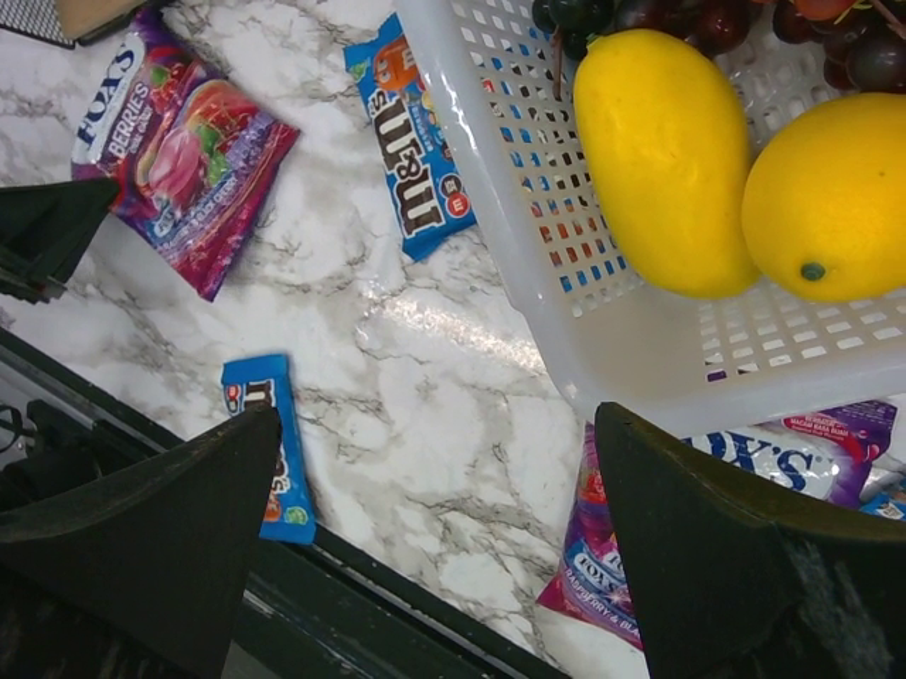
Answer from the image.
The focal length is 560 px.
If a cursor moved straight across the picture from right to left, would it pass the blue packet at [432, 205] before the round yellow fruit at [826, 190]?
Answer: no
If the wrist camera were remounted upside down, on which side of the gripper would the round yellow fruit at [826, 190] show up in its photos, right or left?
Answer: left
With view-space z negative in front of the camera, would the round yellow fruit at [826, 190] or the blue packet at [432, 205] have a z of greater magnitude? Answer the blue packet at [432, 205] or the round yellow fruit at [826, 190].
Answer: the blue packet
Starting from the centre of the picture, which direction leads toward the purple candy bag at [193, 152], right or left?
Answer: left
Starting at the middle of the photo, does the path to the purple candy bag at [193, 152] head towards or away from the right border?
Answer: away from
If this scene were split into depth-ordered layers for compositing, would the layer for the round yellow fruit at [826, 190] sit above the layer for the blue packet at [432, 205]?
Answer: yes
